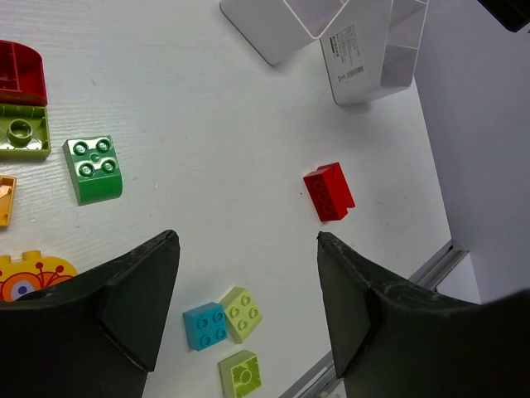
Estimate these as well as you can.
**With the label seen at (349, 65) as reference, answer right or left: where is the green brick seen at (91, 157) in the image?**
left

**Answer up or down. In the frame, which way is the label seen at (349, 65) from the green brick seen at (91, 157)?**
up

